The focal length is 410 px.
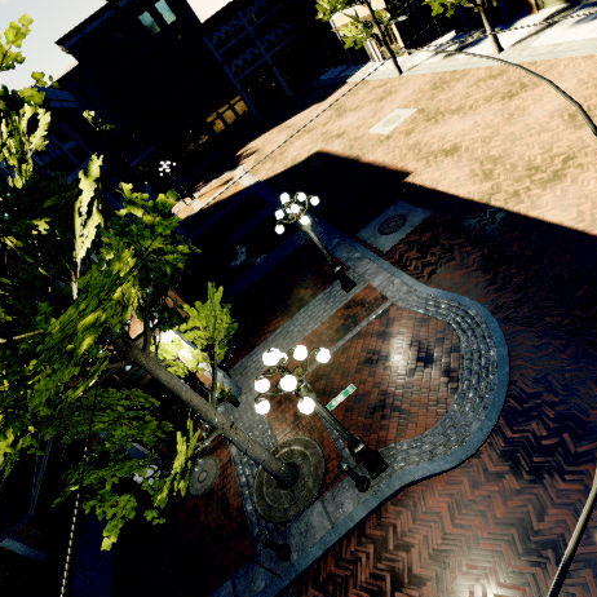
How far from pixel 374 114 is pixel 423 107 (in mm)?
4017

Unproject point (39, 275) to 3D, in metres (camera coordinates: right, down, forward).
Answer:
(-4.33, -0.40, 6.99)

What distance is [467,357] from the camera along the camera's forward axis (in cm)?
889

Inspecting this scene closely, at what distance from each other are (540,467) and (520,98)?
13.8m

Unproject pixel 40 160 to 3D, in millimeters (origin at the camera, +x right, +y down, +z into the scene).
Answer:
(-7536, -4060, 11951)

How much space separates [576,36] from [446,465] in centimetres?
1757

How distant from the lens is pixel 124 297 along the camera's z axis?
585cm

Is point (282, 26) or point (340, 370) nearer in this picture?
point (340, 370)

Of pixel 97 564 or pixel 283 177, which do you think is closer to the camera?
pixel 97 564

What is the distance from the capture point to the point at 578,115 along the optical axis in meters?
12.3

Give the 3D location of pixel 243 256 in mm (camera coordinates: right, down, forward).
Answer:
(-2534, -2008, 19139)

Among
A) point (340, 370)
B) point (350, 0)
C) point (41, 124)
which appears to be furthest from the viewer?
point (350, 0)

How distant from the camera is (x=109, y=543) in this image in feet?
20.5

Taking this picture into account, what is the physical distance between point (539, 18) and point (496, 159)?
11621 mm

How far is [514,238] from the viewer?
34.1ft

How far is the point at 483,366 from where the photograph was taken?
28.0 feet

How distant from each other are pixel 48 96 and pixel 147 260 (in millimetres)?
17978

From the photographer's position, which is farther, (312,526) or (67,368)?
(312,526)

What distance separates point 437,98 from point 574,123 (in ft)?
28.2

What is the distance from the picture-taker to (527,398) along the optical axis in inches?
302

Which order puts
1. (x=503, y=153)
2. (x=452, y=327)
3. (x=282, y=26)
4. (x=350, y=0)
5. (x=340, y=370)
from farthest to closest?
(x=282, y=26) > (x=350, y=0) > (x=503, y=153) > (x=340, y=370) > (x=452, y=327)

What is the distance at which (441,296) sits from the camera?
10376mm

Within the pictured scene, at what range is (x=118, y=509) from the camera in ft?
21.6
